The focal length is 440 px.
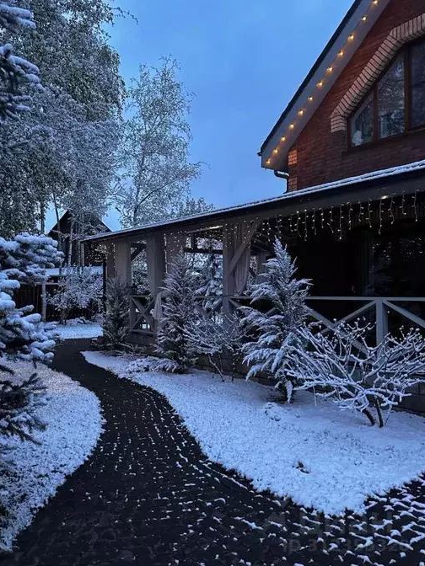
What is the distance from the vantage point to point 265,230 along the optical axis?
9711 mm

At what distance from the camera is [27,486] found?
148 inches

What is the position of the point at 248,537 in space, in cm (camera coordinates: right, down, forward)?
(24, 174, 303)

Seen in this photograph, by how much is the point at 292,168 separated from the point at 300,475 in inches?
281

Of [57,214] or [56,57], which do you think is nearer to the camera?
[56,57]

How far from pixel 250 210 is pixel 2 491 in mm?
5607

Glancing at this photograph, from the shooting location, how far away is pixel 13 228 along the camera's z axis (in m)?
8.75

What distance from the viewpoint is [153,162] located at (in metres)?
21.8

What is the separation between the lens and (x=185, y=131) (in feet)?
73.7

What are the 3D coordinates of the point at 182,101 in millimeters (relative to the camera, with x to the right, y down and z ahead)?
(-1522, -9248, 22577)

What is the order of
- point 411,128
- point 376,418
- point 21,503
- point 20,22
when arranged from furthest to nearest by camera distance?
1. point 411,128
2. point 376,418
3. point 21,503
4. point 20,22

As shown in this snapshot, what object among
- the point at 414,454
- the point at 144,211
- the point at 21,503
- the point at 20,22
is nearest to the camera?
the point at 20,22

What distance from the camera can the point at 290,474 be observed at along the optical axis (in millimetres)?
3949

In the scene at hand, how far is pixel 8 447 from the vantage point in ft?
9.68

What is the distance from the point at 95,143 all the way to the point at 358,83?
5165 millimetres

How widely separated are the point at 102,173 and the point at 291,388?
267 inches

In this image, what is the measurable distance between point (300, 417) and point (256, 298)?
179 cm

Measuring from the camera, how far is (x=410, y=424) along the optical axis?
17.2 ft

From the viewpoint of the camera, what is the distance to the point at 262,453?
174 inches

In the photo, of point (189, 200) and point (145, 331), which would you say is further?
point (189, 200)

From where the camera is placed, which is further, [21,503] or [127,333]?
[127,333]

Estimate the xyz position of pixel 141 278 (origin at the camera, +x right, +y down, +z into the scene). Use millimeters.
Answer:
(-2631, -174, 16391)

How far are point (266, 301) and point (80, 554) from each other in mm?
5274
